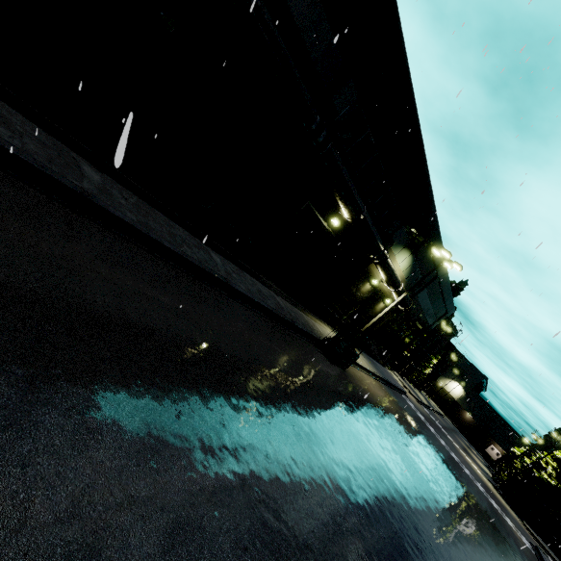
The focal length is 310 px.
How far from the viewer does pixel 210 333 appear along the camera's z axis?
23.9 feet

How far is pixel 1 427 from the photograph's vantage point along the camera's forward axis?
105 inches

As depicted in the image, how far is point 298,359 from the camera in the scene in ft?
38.5

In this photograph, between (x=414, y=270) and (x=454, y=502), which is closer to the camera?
(x=454, y=502)

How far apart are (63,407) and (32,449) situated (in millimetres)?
526

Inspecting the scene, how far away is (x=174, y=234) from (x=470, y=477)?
3300 cm

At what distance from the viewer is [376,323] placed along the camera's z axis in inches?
1165

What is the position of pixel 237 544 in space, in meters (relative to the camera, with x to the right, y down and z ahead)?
(-0.53, 3.18, 3.76)

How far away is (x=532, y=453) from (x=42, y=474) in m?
75.8

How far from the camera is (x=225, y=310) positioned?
9258 mm

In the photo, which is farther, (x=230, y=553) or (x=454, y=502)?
(x=454, y=502)

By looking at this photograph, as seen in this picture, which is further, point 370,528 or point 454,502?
point 454,502

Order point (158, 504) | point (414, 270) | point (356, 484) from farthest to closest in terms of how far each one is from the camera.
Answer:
1. point (414, 270)
2. point (356, 484)
3. point (158, 504)

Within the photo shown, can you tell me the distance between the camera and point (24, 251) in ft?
14.3

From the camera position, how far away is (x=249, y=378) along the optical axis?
23.8 ft

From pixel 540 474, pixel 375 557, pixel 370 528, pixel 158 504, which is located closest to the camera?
pixel 158 504

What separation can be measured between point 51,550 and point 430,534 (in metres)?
10.8

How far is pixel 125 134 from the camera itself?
3.97 feet

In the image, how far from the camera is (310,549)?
4.72m

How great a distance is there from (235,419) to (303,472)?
1.89m

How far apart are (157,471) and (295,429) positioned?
4.28 m

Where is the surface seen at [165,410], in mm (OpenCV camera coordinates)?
(-1644, 1849, 4363)

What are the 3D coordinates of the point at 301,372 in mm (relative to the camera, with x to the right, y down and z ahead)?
(723, 3227, 10807)
